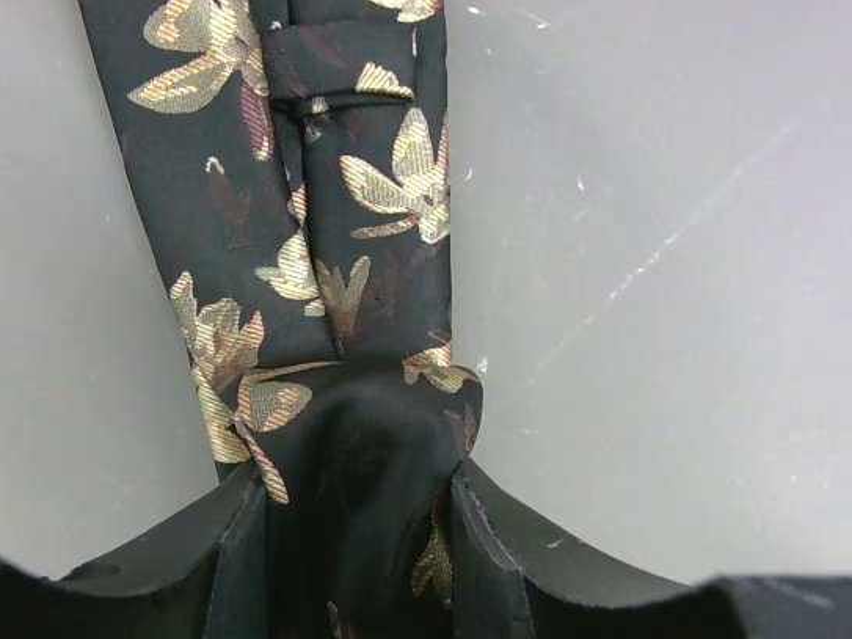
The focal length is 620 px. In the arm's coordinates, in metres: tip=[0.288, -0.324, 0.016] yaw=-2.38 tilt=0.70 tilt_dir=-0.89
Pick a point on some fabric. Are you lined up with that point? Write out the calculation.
Fabric: at (281, 123)
Spot straight below the gripper: (361, 455)
Error right in the picture ≈ -0.017 m
Error up in the picture ≈ 0.075 m
Picture right, in the arm's axes = (cos(yaw), sin(yaw)) = (cos(-2.38), sin(-2.38)) = (-0.724, -0.690)
Picture up, in the arm's axes = (-sin(yaw), cos(yaw)) = (0.690, -0.724)
Move = error right · picture right + error up · picture up = -0.017 · (-0.724, -0.690) + 0.075 · (0.690, -0.724) = (0.064, -0.043) m
Target = tip + move = (0.288, -0.324) + (0.064, -0.043) = (0.352, -0.367) m
Distance to move = √(0.064² + (-0.043)²) = 0.077 m
Lined up (within 0.02 m)? 0.077 ≥ 0.02, so no
